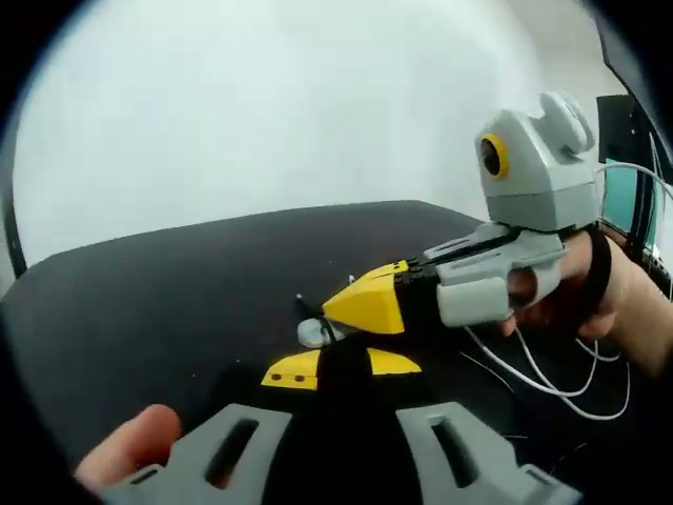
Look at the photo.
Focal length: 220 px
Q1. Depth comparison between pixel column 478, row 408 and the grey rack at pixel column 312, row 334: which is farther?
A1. The grey rack at pixel column 312, row 334 is further.

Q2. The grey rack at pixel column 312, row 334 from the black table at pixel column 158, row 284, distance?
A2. About 7.0 inches.

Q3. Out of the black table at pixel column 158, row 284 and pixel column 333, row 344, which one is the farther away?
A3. That's the black table at pixel column 158, row 284.

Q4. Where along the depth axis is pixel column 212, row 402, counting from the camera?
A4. Looks like 3.3 inches.

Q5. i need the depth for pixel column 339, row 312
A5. I'd say 4.8 inches.

